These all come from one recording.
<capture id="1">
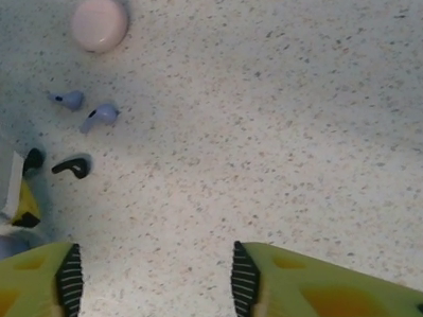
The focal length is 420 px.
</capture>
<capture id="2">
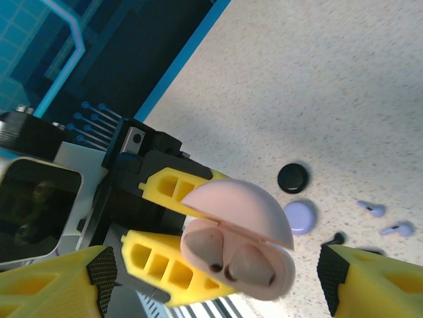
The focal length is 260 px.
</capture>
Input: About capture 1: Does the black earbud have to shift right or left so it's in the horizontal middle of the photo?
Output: Right
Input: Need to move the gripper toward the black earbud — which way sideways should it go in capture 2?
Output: Right
